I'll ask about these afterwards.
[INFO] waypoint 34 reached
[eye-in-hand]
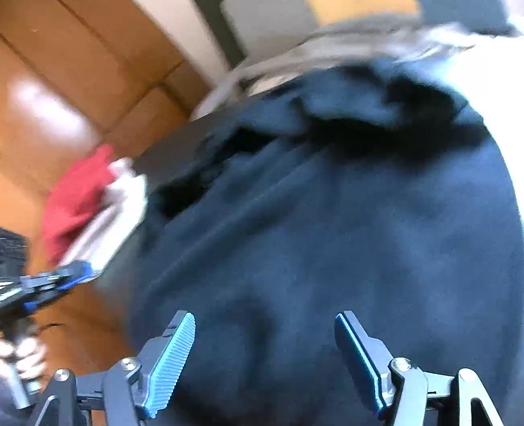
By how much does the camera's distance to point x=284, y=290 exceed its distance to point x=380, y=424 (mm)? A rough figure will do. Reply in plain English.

Approximately 85 mm.

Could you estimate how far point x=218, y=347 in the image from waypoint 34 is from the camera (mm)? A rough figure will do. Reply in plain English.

I'd estimate 170 mm.

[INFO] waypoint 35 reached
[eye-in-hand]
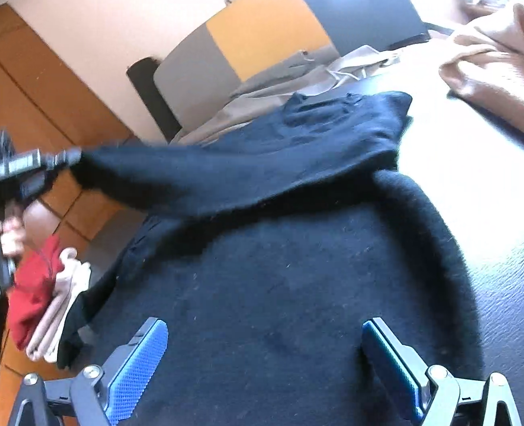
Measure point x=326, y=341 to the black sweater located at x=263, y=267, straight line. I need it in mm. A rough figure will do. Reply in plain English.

About 80 mm apart.

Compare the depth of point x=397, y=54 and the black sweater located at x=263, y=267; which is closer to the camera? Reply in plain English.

I'd say the black sweater located at x=263, y=267.

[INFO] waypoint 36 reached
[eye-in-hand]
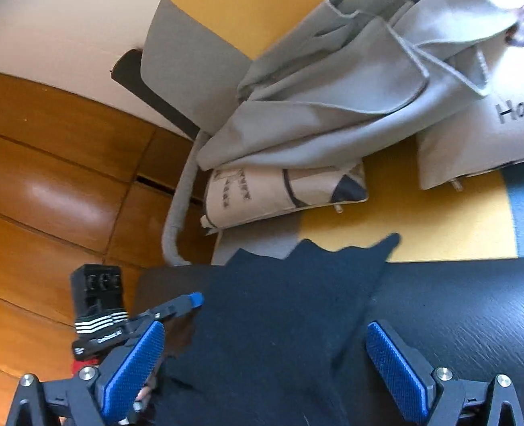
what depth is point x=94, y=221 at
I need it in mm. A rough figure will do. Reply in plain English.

1014 mm, roughly.

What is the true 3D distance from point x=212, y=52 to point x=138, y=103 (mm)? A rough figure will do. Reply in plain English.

Roughly 804 mm.

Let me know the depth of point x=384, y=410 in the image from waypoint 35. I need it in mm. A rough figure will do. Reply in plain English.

Depth: 79 mm.

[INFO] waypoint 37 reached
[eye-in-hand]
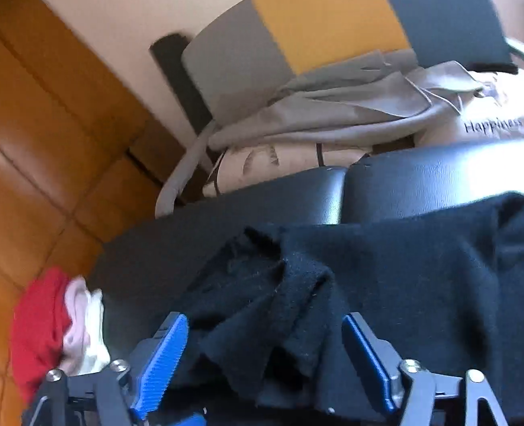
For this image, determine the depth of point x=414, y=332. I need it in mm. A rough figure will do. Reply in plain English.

About 127 mm from the camera.

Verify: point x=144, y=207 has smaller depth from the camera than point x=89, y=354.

no

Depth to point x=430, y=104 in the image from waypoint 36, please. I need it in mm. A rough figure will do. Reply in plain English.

198 mm, roughly.

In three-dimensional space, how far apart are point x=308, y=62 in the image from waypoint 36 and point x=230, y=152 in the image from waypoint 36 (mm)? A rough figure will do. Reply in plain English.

~268 mm

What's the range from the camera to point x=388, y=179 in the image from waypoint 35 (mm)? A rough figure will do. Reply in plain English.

It's about 164 mm away.

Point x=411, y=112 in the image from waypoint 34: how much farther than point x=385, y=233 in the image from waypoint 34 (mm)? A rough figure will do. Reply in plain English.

The gap is 30 mm.

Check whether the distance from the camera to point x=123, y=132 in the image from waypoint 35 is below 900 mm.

no

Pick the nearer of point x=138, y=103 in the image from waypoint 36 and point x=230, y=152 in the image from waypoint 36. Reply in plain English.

Point x=230, y=152 in the image from waypoint 36 is closer.

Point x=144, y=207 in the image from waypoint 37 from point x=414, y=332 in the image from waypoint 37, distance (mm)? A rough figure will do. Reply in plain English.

About 1224 mm.

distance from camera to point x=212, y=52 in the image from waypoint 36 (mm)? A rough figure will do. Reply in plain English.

Roughly 544 mm from the viewpoint.

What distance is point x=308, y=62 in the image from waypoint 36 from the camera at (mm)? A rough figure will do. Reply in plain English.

About 384 mm from the camera.

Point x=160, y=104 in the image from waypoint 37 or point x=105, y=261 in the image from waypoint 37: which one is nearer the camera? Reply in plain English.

Point x=105, y=261 in the image from waypoint 37, I think.

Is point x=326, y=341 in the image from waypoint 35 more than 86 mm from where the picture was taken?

yes

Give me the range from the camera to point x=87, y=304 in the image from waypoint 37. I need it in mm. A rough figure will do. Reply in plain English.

421 mm from the camera.

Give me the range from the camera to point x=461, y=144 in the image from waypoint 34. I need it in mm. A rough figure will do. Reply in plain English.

Looks like 162 mm.

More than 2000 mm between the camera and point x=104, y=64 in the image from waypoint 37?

no

